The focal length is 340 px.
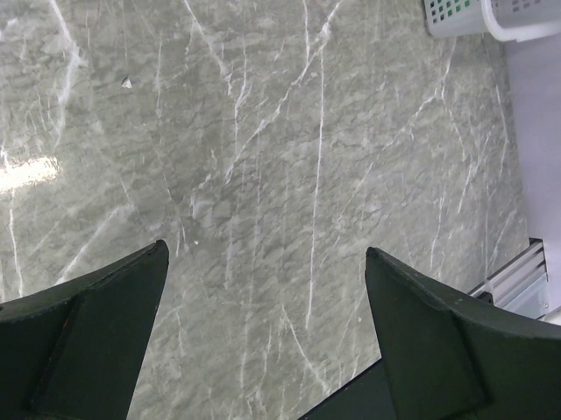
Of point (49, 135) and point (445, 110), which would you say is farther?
point (445, 110)

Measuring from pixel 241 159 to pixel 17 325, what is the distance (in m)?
0.303

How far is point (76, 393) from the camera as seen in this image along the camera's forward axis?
0.084m

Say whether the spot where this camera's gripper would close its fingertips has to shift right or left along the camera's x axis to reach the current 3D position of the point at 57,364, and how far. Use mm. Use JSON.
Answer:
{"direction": "left", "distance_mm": 44}

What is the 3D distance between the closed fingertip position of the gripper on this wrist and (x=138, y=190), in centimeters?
20.8

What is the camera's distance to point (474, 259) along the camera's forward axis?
1.858 ft

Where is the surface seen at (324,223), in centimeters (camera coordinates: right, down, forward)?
(5.5, 1.4, 41.5)

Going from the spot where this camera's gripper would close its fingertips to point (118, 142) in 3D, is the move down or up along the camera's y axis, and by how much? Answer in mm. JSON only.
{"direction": "up", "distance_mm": 80}

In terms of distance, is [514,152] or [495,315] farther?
[514,152]

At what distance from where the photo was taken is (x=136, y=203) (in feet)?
1.026

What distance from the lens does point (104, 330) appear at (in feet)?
0.318

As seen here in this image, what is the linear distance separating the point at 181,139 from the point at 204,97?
1.89 inches

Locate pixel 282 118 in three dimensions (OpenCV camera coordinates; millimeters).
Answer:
(4, -103, 378)

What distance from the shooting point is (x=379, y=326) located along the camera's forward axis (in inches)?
5.06

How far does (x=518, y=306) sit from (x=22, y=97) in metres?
0.805

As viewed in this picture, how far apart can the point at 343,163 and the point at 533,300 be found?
1.782 ft

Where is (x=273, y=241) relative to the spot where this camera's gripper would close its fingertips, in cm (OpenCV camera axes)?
(-0.1, 1.4, 23.3)

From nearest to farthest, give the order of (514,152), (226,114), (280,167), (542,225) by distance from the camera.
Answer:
1. (226,114)
2. (280,167)
3. (514,152)
4. (542,225)

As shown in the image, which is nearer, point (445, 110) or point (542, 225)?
point (445, 110)

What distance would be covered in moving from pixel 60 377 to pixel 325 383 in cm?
41.3

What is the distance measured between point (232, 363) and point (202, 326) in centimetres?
5.7

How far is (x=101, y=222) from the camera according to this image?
300 mm

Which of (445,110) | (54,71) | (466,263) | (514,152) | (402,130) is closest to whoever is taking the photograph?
(54,71)

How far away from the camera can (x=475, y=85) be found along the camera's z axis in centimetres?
53.8

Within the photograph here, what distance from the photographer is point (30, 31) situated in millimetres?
267

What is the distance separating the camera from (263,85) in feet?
1.196

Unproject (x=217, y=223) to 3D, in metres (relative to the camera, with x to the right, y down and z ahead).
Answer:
(-0.063, 0.012, 0.351)
